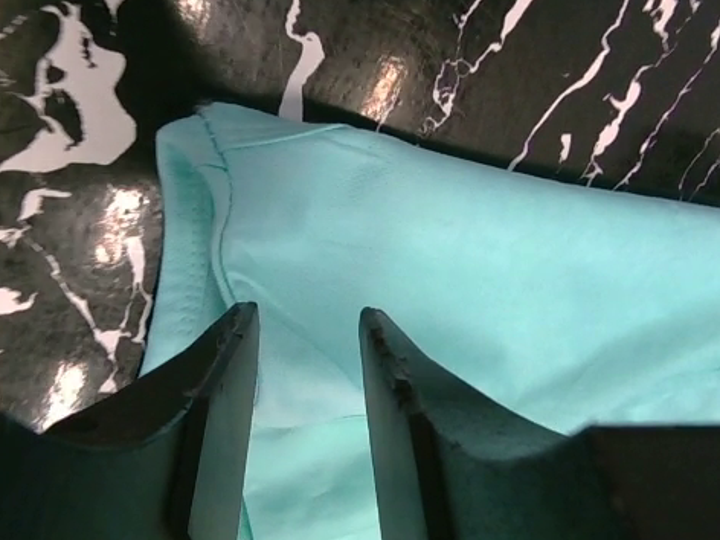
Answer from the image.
Q1. How far away from the viewer does the surface at (x=455, y=304) sit? Tell me briefly.
A1. Somewhere near 0.238 m.

Q2. Which is farther out, the surface at (x=618, y=369) or the surface at (x=157, y=501)? Tell me briefly.
A2. The surface at (x=618, y=369) is deeper.

Q3. How far back from the lens is the surface at (x=87, y=348)? Tell me briefly.
A3. Close to 0.180 m.

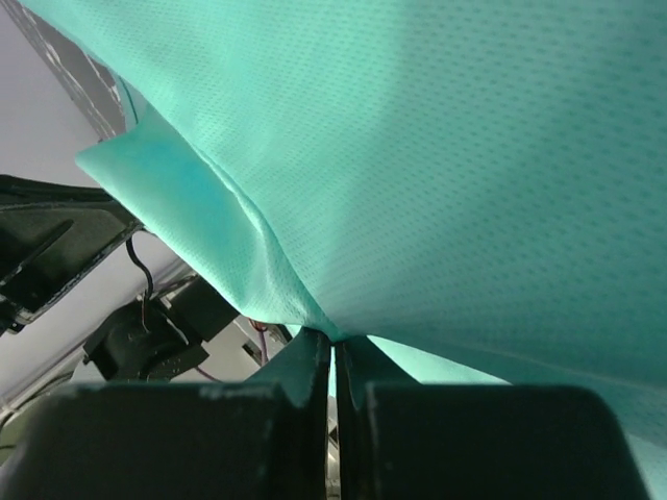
Q4. How far away from the viewer does the surface at (x=614, y=350) sit? Tell me briefly.
A4. Somewhere near 0.073 m.

Q5. Which is farther out, the surface at (x=172, y=256) or the surface at (x=274, y=154)? Tell me briefly.
A5. The surface at (x=172, y=256) is deeper.

Q6. How far back from the lens is the surface at (x=36, y=210)? Tell me briefly.
A6. Close to 0.198 m.

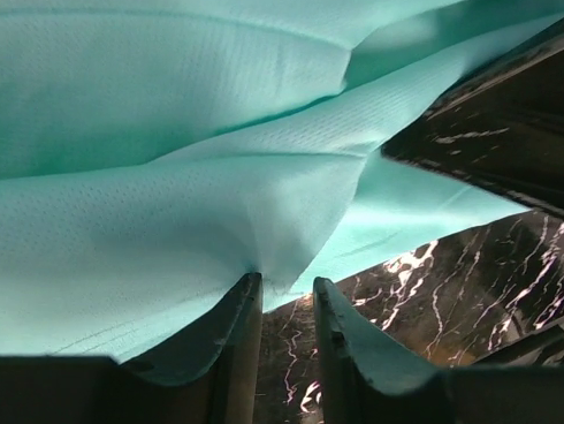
Q7. How far away from the viewer does the surface at (x=85, y=341) sit? Tell me briefly.
A7. Somewhere near 0.155 m.

Q8. Which is farther out, the surface at (x=91, y=42) or the surface at (x=562, y=176)? Tell me briefly.
A8. The surface at (x=562, y=176) is deeper.

Q9. How far back from the lens is the surface at (x=249, y=107)? Tell me briefly.
A9. Close to 0.126 m.

